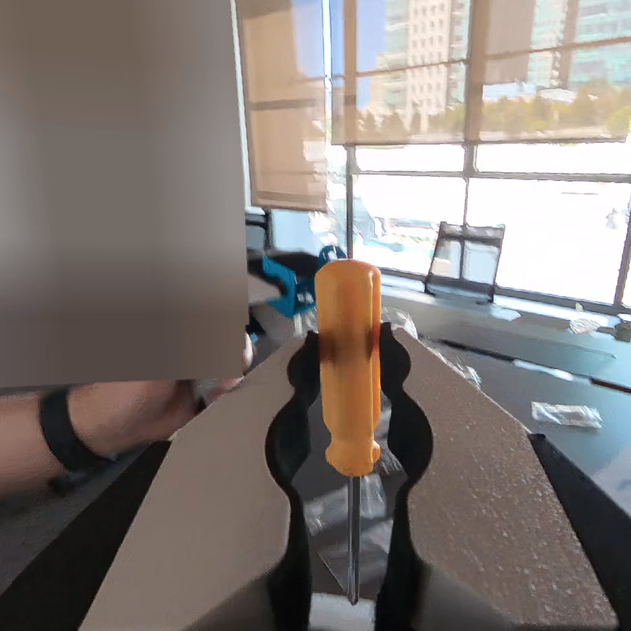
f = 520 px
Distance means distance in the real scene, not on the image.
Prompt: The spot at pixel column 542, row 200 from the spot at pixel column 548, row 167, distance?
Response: roughly 0.21 m

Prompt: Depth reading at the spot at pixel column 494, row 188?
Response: It's roughly 3.93 m from the lens.

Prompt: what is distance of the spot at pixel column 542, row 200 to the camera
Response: Maybe 3.70 m.

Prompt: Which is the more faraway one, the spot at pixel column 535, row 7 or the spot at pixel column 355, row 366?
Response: The farther one is the spot at pixel column 535, row 7.

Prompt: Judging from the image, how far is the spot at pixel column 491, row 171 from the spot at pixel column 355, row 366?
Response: Roughly 4.14 m in a straight line.

